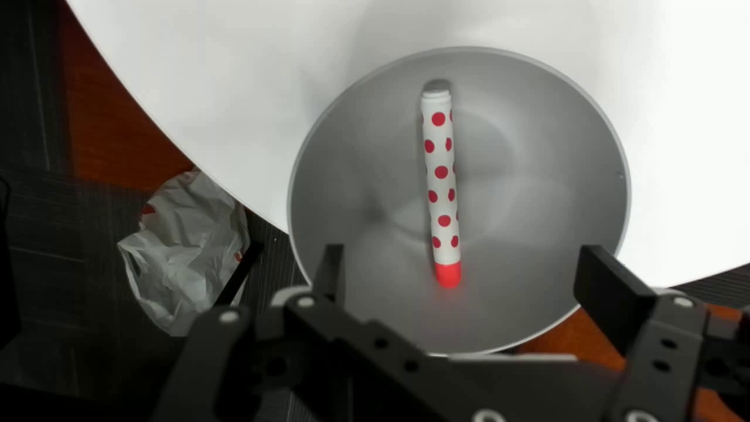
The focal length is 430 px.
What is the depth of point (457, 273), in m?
0.269
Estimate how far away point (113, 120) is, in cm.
102.0
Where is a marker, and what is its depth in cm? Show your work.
Location: (442, 181)
Edge pixels: (434, 88), (447, 288)
Apparent size = sqrt((447 - 434)^2 + (288 - 88)^2) = 200 px
Physical size ≈ 12.3 cm
Depth = focal length * physical size / apparent size = 430 * 12.3 / 200 = 26.4 cm
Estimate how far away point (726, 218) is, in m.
0.278
